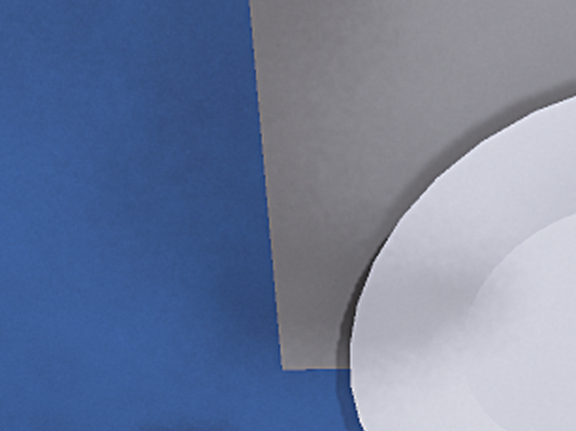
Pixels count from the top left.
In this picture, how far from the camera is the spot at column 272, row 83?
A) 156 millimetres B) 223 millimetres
A)
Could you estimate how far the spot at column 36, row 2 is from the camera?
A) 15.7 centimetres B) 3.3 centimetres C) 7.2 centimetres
A)
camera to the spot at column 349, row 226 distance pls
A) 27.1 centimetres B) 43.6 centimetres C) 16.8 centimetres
C)
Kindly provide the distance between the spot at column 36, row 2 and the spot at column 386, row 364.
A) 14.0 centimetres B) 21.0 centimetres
A)
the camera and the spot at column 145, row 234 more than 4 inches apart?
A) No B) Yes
B)
